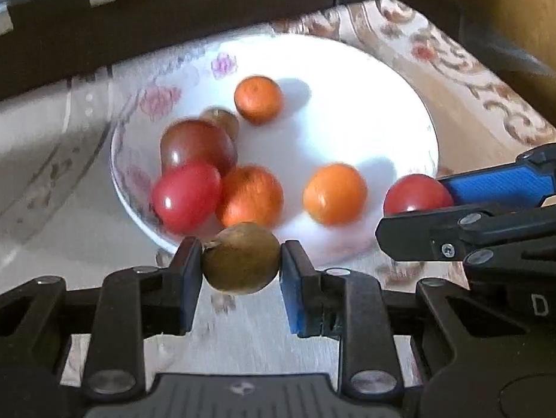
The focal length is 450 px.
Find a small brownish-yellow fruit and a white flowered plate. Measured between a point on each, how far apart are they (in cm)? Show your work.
Small brownish-yellow fruit: at (242, 258), depth ≈ 14.5 cm
White flowered plate: at (349, 109), depth ≈ 28.5 cm
Difference in the image plane ≈ 9.3 cm
Depth difference = 28.5 - 14.5 = 14.0 cm
Total distance = √(difference in the image plane² + depth difference²) = √(9.3² + 14.0²) = 16.8 cm
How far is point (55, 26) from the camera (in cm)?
28.6
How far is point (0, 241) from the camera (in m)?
0.235
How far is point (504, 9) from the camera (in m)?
0.693
